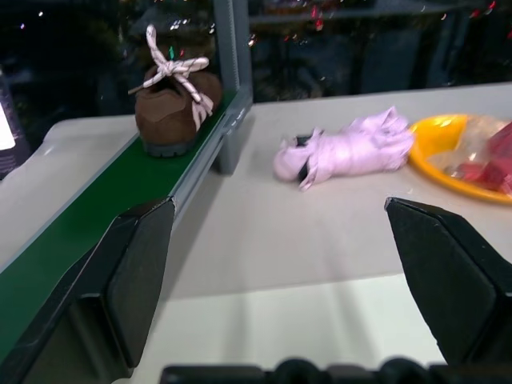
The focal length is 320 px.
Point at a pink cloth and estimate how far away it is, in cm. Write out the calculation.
Location: (376, 143)
Edges: (274, 171), (411, 133)
Size in the image = sqrt((411 - 274)^2 + (171 - 133)^2) = 142 px
True size ≈ 16.3 cm
Depth = focal length * true size / size in the image = 320 * 16.3 / 142 = 36.7 cm
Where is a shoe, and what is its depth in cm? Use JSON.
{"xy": [178, 96], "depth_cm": 30.0}
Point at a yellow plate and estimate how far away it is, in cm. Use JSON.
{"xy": [438, 132], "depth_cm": 42.1}
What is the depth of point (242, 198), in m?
0.354
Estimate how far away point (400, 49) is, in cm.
90.9
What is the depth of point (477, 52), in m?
0.909
